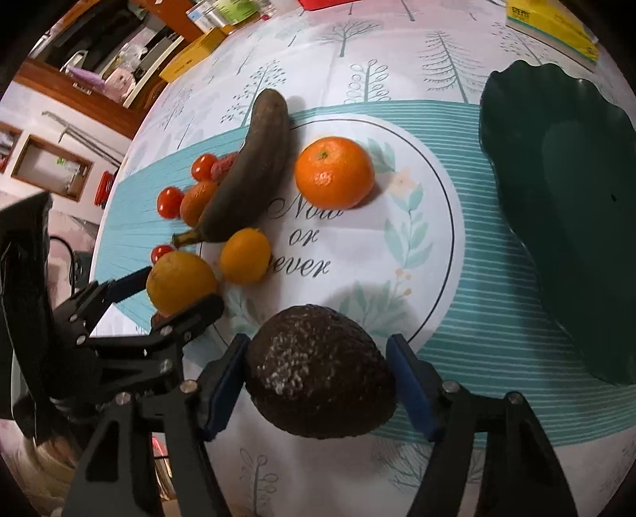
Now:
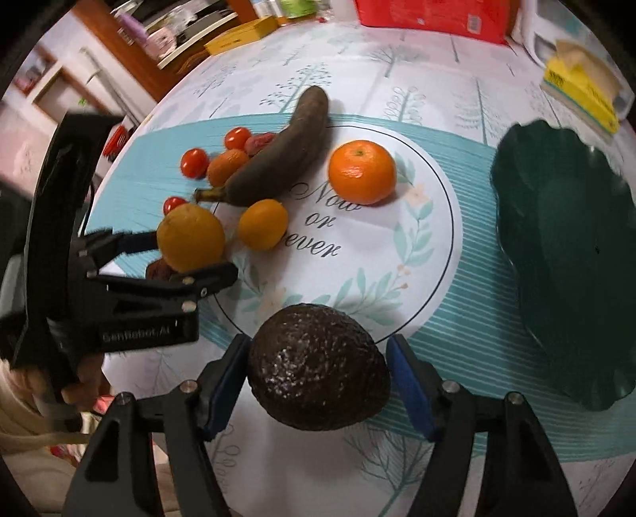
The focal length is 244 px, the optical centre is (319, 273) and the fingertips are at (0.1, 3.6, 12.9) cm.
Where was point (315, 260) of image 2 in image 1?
[307, 282]
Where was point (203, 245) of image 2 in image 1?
[188, 294]
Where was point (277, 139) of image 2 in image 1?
[237, 160]
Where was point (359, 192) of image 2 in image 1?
[334, 199]
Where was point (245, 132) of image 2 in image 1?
[209, 158]
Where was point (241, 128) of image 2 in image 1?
[205, 155]
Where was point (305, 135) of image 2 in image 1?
[265, 147]
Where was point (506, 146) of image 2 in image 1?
[489, 100]
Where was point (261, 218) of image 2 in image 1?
[240, 253]
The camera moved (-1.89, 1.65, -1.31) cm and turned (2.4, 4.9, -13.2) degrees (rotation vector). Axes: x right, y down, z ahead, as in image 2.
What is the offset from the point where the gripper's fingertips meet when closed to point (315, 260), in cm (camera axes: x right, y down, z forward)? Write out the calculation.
Same point in image 1: (307, 282)
Lens distortion: small
With the camera's turn undone = (307, 282) rotated by (-2.4, -4.9, 13.2) degrees = (283, 287)
Shift in x = 283 - 315 = -32 px
Pixels from centre = 283 - 319 = -36 px
Depth = (focal length · move right - pixels from centre · move ahead) / shift = (244 · (-1.89) - (-36) · (-1.31)) / (-32) = (-461.16 - 47.16) / (-32) = -508.32 / (-32) = 15.9 cm
Right of the camera = (x - centre x) · depth / focal length = (315 - 319) · 15.9 / 244 = -0.3 cm
Down from the camera = (y - centre y) · depth / focal length = (260 - 273) · 15.9 / 244 = -0.8 cm
From the fingertips = (right, down, depth) - fingertips = (-0.3, -0.8, 15.9) - (0.1, 3.6, 12.9) = (-0.4, -4.4, 3.0) cm
Between the fingers? no
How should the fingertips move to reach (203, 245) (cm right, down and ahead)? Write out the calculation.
Same point in image 1: (188, 294)
Lens distortion: too large to triangulate
Depth ≈ 14.8 cm
Right of the camera ≈ -7.7 cm
Down from the camera ≈ -1.9 cm
From the fingertips = (right, down, depth) - fingertips = (-7.7, -1.9, 14.8) - (0.1, 3.6, 12.9) = (-7.8, -5.5, 1.9) cm
Between the fingers? no
